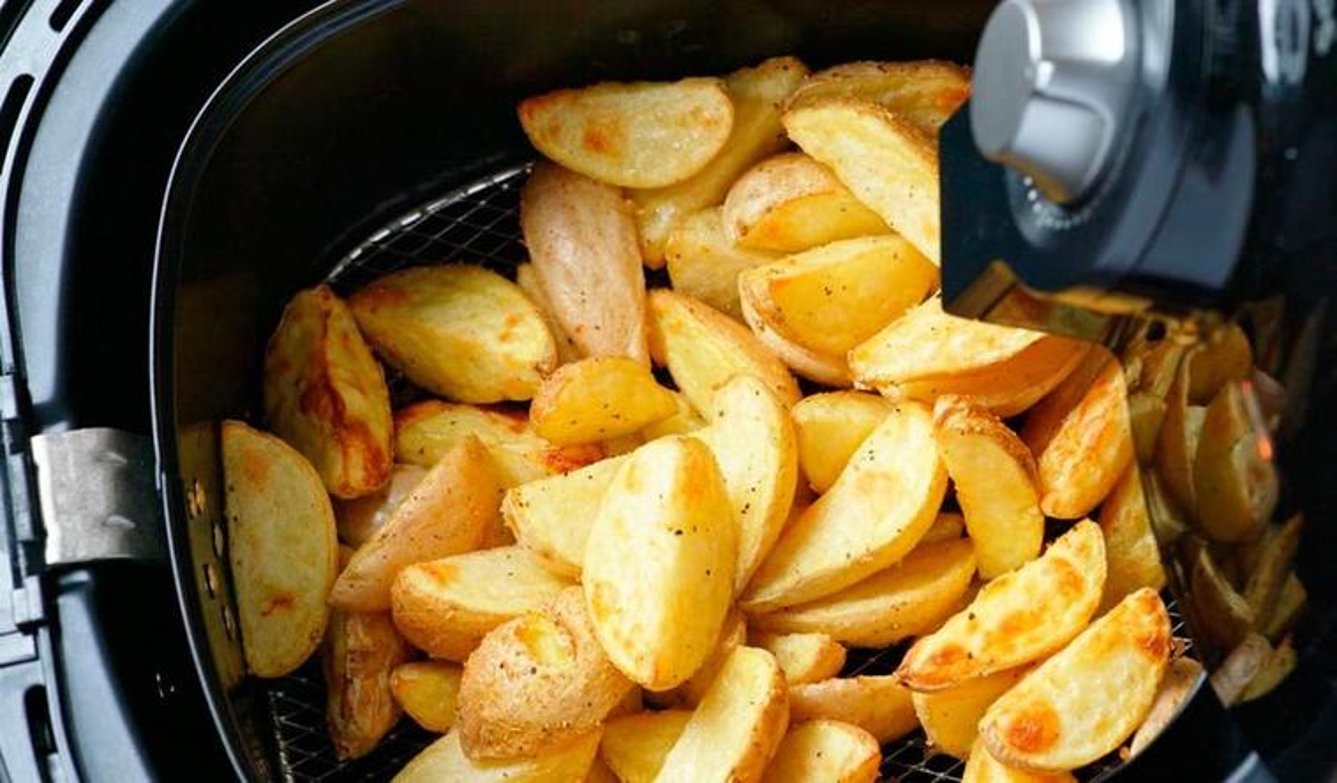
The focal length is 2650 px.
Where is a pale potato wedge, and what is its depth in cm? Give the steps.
Pixel: (277, 549)
Endpoints: (263, 432), (290, 671)
Apparent span = sqrt((290 - 263)^2 + (671 - 432)^2) = 241 px
Physical span: about 6.5 cm
Distance from the camera = focal length * physical span / apparent span = 2650 * 6.5 / 241 = 71.5 cm
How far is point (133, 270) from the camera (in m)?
0.705
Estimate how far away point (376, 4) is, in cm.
72.5
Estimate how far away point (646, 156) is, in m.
0.762
